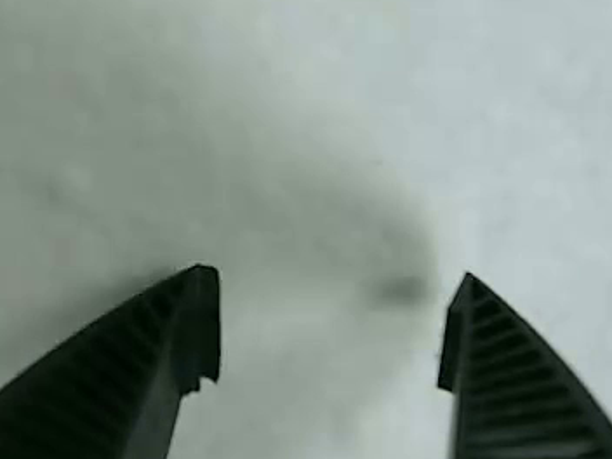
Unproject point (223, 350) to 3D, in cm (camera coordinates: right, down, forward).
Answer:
(-1.4, 2.0, 13.5)

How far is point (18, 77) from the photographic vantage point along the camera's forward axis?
0.390 feet

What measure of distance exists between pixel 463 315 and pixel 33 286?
68 millimetres

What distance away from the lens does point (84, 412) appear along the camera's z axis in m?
0.096

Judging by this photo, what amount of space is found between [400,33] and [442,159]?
0.86 inches

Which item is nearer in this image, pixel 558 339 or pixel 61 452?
pixel 61 452

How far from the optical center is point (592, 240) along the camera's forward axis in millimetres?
140

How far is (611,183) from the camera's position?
138 mm

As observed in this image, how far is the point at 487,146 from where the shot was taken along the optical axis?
0.133m

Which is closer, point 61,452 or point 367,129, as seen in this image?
point 61,452

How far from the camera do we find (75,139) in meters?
0.123

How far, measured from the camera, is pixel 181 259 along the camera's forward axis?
130mm

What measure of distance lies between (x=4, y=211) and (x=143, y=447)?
47 millimetres

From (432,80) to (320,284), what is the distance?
0.038m

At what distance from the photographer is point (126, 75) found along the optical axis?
12.1cm

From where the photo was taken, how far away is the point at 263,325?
135 mm

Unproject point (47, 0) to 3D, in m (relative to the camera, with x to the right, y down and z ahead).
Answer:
(-0.040, -0.035, 0.117)

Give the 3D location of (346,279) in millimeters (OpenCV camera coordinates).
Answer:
(7, 8, 135)

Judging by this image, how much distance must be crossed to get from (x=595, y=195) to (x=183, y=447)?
8.2 cm

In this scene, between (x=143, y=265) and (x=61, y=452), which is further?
(x=143, y=265)

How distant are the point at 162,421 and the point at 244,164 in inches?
1.66
